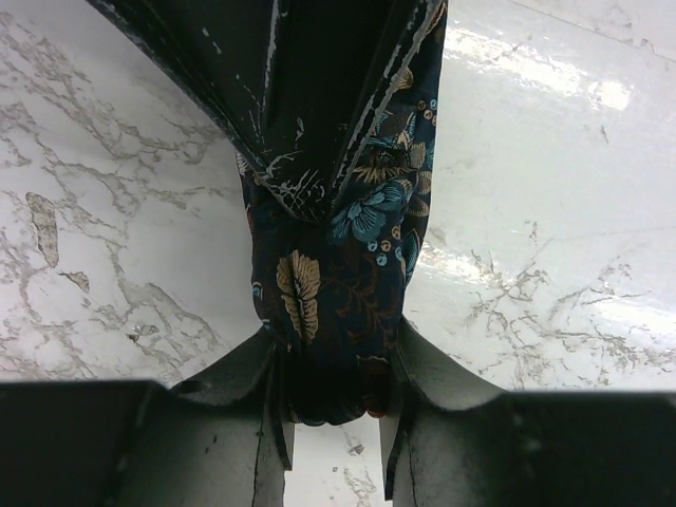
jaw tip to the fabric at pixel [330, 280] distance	0.05 m.
